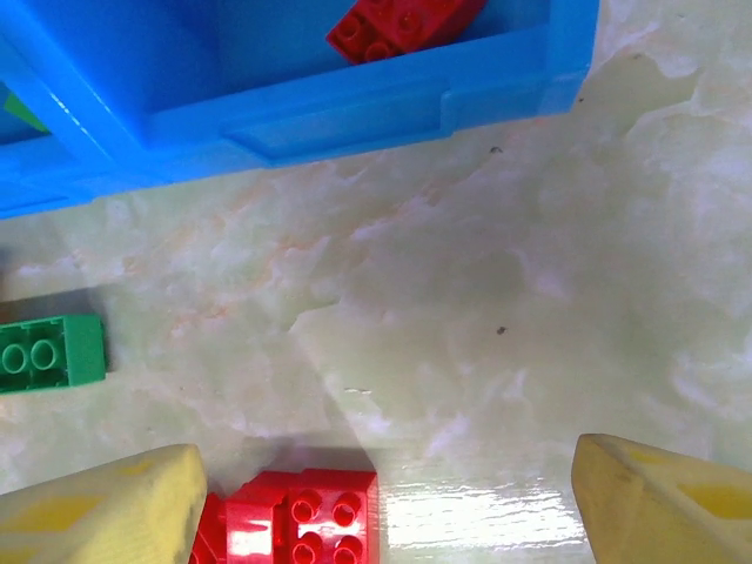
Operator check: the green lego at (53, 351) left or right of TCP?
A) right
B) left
B) left

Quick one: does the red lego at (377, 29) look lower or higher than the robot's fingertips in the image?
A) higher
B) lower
A) higher

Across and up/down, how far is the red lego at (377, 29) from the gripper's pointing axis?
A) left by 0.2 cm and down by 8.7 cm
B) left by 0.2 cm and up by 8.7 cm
B) left by 0.2 cm and up by 8.7 cm

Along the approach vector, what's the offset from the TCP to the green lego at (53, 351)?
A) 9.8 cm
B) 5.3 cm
A) 9.8 cm

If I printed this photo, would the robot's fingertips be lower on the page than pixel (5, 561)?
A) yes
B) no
B) no

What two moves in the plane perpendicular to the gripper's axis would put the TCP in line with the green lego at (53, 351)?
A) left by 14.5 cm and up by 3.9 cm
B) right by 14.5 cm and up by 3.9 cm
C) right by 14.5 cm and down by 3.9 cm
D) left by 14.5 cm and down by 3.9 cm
D) left by 14.5 cm and down by 3.9 cm

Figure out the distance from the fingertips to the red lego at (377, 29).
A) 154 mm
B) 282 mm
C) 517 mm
A) 154 mm

